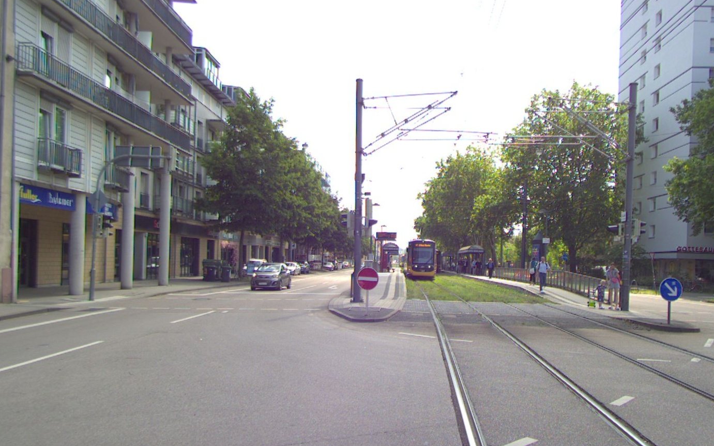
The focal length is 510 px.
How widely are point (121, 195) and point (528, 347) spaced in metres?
21.0

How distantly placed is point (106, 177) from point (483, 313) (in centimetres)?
1709

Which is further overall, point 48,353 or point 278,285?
point 278,285

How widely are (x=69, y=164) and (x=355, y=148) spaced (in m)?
10.8

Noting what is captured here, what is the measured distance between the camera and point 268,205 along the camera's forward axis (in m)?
37.2

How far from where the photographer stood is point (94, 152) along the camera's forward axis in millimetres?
21610

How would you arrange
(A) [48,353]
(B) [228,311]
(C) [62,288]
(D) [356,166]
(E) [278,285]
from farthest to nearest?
(E) [278,285] → (C) [62,288] → (D) [356,166] → (B) [228,311] → (A) [48,353]

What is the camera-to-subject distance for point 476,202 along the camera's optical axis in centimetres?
6160

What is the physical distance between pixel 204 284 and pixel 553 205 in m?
39.6

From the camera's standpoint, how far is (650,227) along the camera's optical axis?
53055 mm

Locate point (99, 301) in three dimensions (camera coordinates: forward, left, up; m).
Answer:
(18.39, 9.18, -2.72)

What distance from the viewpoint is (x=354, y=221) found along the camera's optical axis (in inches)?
736

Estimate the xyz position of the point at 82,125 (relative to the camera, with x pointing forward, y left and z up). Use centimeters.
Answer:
(2071, 1073, 362)

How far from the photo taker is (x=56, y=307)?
51.8ft

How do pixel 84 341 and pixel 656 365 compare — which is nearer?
pixel 656 365

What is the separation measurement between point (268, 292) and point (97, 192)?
8168mm

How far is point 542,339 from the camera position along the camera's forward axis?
9922mm

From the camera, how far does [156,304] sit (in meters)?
17.6

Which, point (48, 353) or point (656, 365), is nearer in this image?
point (656, 365)

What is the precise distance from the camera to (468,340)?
31.6 feet

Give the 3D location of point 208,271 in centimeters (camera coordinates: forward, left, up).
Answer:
(3486, 1006, -320)

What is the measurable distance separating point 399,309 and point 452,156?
5857cm

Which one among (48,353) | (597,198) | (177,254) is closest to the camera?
(48,353)
